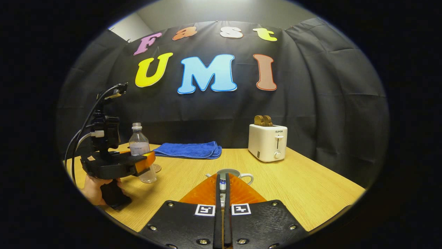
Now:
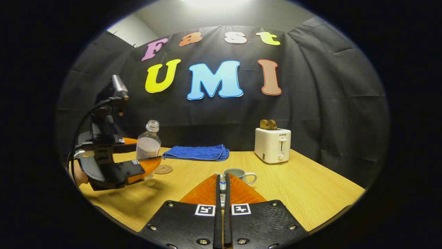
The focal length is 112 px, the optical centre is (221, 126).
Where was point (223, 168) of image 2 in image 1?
[216, 166]
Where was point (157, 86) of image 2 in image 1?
[148, 80]
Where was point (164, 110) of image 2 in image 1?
[153, 105]
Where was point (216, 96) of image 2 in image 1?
[208, 90]
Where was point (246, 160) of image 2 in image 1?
[239, 158]
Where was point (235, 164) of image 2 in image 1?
[228, 163]
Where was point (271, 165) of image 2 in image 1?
[266, 163]
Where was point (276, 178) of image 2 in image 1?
[273, 178]
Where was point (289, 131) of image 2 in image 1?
[285, 128]
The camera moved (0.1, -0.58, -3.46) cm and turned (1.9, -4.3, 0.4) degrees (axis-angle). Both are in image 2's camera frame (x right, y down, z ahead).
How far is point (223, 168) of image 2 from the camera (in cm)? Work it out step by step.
Same point in image 1: (216, 166)
Lens distortion: too large to triangulate
Estimated depth ≈ 43.4 cm
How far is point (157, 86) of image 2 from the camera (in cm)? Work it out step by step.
Same point in image 1: (148, 80)
Lens distortion: too large to triangulate
Estimated depth ≈ 67.3 cm
